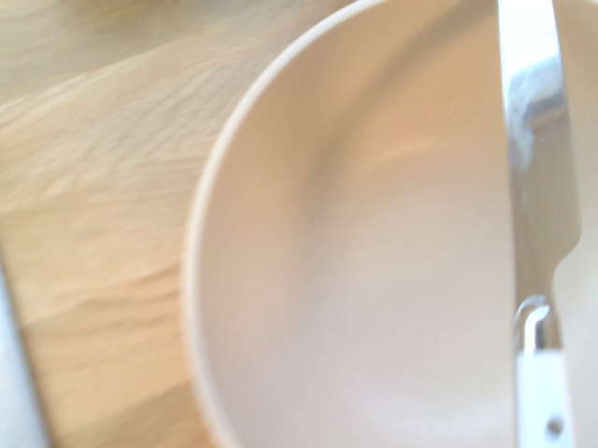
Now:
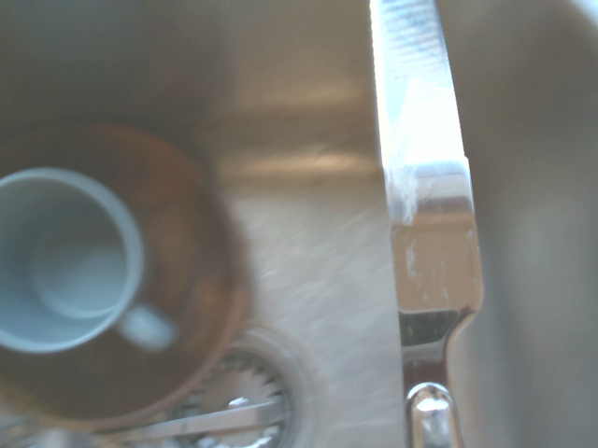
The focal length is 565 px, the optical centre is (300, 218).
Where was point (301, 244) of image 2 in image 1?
out of view
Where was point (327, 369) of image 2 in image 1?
out of view
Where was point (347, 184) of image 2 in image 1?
out of view
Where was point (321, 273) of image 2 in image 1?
out of view
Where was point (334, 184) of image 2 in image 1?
out of view
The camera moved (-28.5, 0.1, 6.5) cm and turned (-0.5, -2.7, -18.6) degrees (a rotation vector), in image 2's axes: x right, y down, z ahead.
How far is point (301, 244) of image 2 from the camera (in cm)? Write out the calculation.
Match in image 1: out of view, so can't triangulate
Estimated depth ≈ 35.5 cm
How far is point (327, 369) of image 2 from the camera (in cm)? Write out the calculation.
Match in image 1: out of view, so can't triangulate
Estimated depth ≈ 34.5 cm
